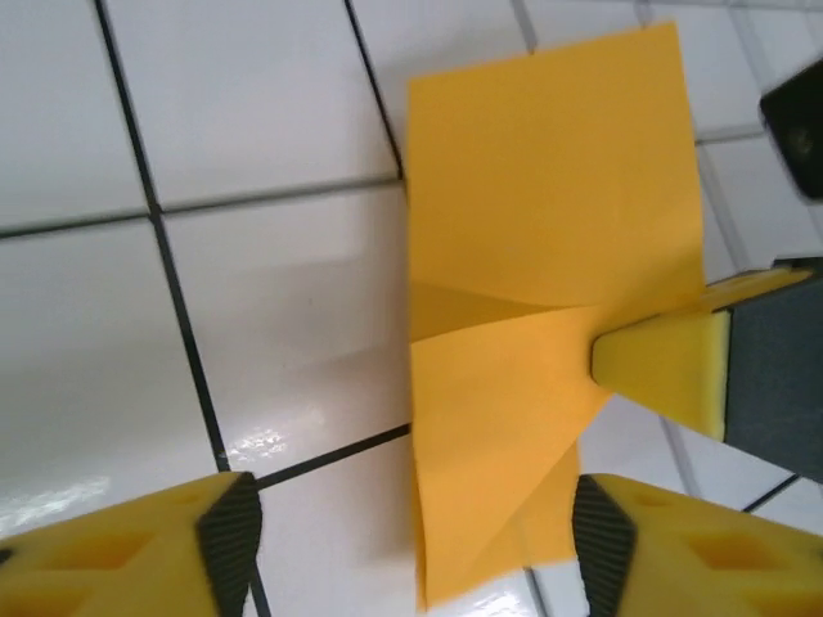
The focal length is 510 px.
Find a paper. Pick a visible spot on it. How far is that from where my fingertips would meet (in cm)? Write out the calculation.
Where the fingertips would meet: at (416, 496), depth ≈ 9.4 cm
Paper: at (556, 228), depth ≈ 16.9 cm
Ahead = object depth - fingertip depth = 16.9 - 9.4 = 7.5 cm
Right of the fingertips ≈ 4.7 cm
Down from the fingertips ≈ -6.2 cm
Straight-line distance = √(ahead² + right² + down²) = √(7.5² + 4.7² + (-6.2)²) = 10.8 cm
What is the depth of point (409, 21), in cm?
23.9
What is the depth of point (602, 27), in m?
0.29
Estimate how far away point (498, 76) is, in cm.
17.8
